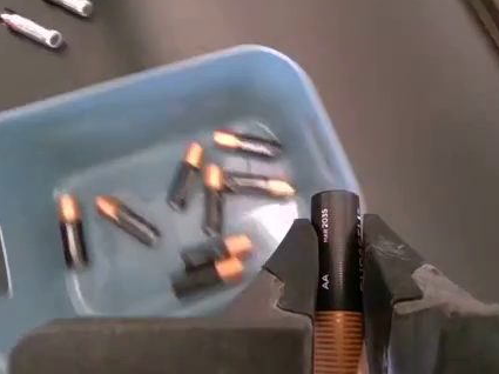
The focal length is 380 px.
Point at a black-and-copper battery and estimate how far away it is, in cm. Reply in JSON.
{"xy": [116, 212], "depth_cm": 27.5}
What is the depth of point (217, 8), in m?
0.358
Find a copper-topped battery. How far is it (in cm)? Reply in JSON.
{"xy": [189, 166], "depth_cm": 28.9}
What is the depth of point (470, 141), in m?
0.330
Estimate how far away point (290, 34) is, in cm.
35.5
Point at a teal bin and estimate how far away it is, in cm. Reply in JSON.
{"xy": [93, 142], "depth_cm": 26.6}
